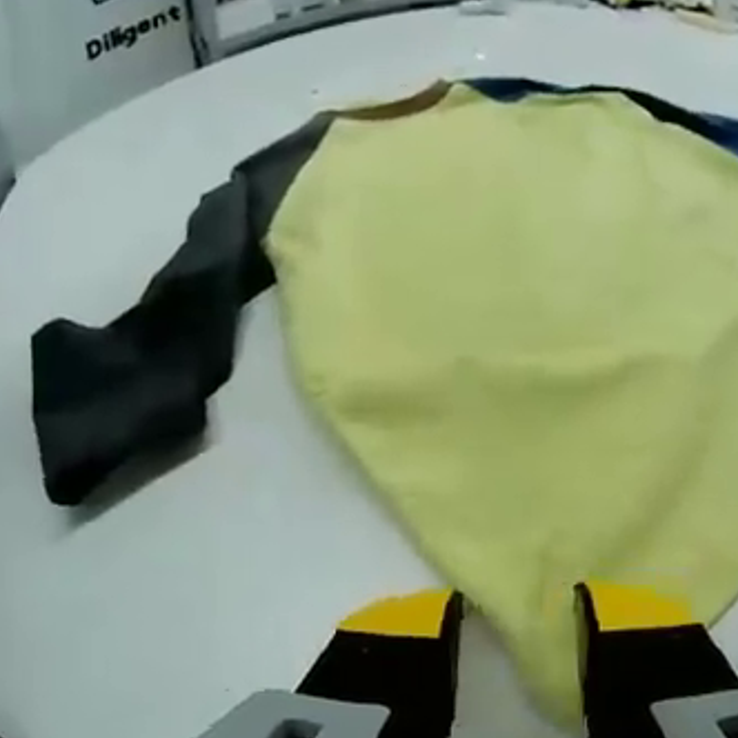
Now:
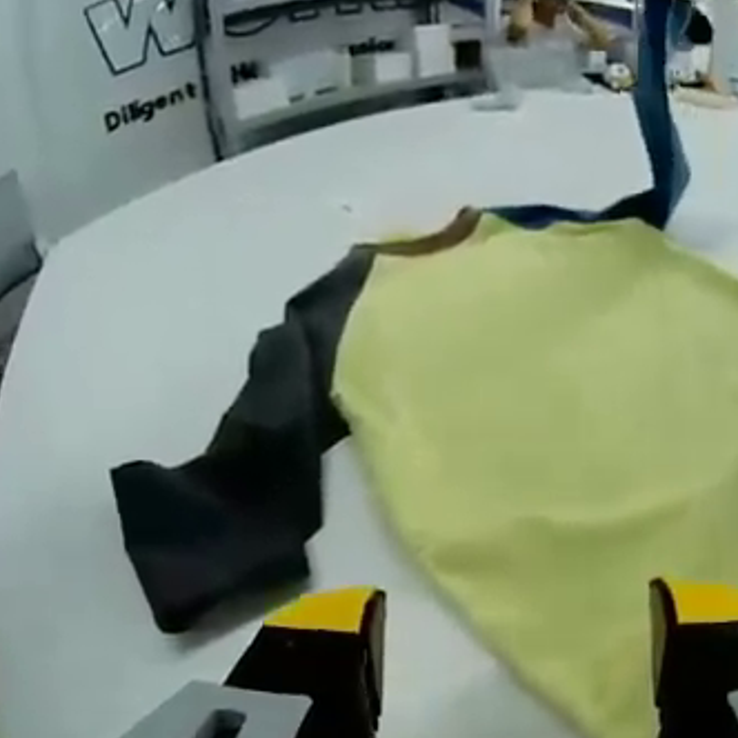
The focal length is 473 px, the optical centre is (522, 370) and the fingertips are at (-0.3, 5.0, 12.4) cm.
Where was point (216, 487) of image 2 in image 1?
[127, 342]
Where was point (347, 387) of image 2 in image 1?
[281, 237]
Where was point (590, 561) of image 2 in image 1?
[528, 415]
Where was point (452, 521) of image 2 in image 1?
[366, 364]
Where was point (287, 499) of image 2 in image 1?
[196, 348]
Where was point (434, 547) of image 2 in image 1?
[339, 392]
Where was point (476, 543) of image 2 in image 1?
[391, 388]
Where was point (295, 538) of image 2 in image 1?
[196, 389]
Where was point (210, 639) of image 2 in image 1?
[101, 511]
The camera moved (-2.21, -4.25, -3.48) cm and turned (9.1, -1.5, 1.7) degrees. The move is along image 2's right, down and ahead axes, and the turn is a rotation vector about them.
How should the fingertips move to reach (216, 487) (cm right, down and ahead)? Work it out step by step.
In image 1: (127, 342)
Lens distortion: too large to triangulate
Depth by eye ~ 21.1 cm
Right of the camera ~ -16.5 cm
Down from the camera ~ 6.3 cm
From the fingertips = (right, down, depth) - fingertips = (-16.5, 6.3, 21.1) - (-0.3, 5.0, 12.4) = (-16.2, 1.3, 8.7) cm
Is that point where the fingertips would close? no
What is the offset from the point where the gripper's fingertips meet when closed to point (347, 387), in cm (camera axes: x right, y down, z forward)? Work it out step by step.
In image 1: (281, 237)
Lens distortion: too large to triangulate
Depth by eye ~ 27.2 cm
Right of the camera ~ -10.5 cm
Down from the camera ~ 1.1 cm
From the fingertips = (right, down, depth) - fingertips = (-10.5, 1.1, 27.2) - (-0.3, 5.0, 12.4) = (-10.2, -3.9, 14.8) cm
Is that point where the fingertips would close? no
